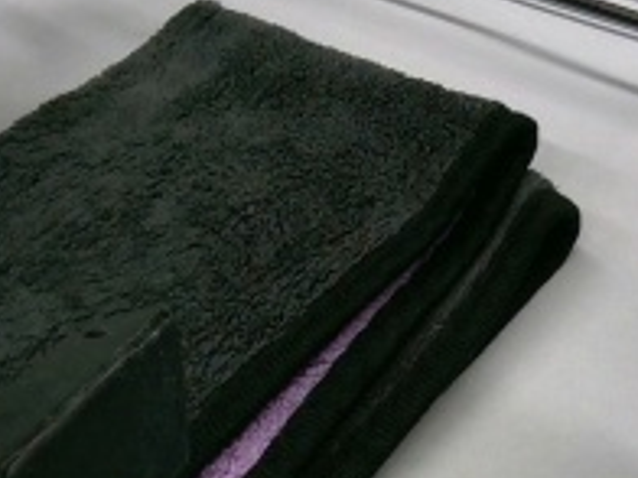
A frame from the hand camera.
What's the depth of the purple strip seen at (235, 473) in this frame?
13.7 centimeters
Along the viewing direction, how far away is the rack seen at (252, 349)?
not in view
